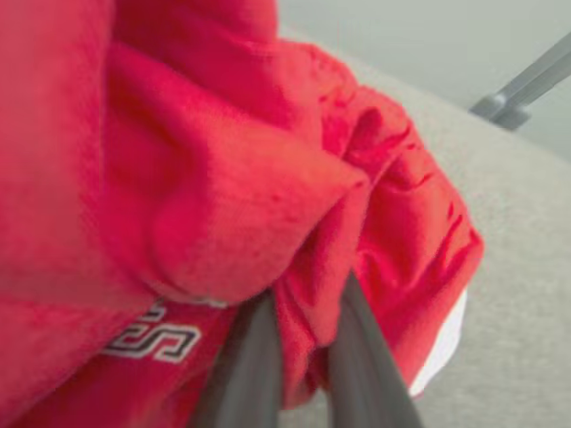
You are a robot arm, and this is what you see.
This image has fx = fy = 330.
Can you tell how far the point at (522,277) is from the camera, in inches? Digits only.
7
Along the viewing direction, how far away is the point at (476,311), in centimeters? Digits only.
17
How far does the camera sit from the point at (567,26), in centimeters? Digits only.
40
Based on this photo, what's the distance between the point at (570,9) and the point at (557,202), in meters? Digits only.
0.33
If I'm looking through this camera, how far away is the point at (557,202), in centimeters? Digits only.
24
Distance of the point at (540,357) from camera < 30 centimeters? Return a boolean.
true
